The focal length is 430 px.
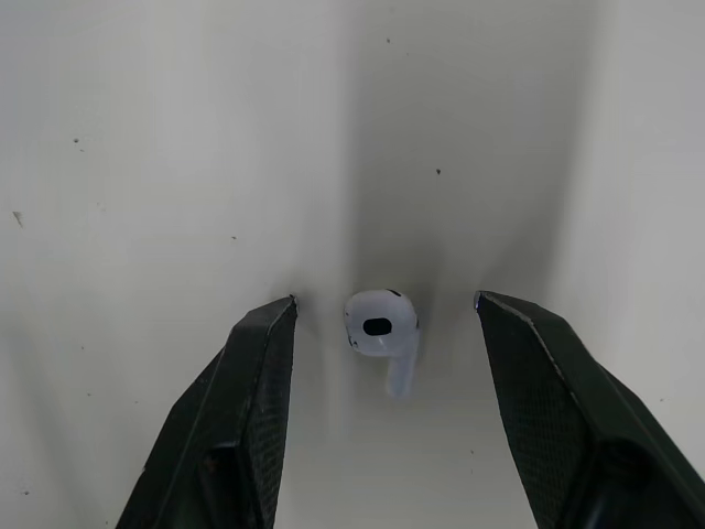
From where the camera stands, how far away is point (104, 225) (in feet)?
0.310

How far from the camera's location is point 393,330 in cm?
9.9

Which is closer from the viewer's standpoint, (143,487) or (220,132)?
(143,487)

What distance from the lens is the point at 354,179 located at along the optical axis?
0.299 ft

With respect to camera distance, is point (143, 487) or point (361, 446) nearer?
point (143, 487)

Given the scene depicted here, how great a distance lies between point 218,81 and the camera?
0.084 m

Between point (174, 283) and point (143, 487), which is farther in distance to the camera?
point (174, 283)

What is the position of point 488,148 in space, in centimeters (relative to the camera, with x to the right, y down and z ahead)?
(2.8, -2.5, 8.9)

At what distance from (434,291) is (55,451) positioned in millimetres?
112

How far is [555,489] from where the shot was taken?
6.7cm

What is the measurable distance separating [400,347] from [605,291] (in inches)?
1.96

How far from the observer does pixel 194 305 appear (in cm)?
10.2

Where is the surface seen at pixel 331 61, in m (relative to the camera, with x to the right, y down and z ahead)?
(-0.004, -0.040, 0.083)

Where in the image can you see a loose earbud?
(382, 330)

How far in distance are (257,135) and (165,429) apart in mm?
57

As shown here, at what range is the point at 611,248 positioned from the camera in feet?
0.318

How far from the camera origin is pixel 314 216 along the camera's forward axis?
3.69 inches
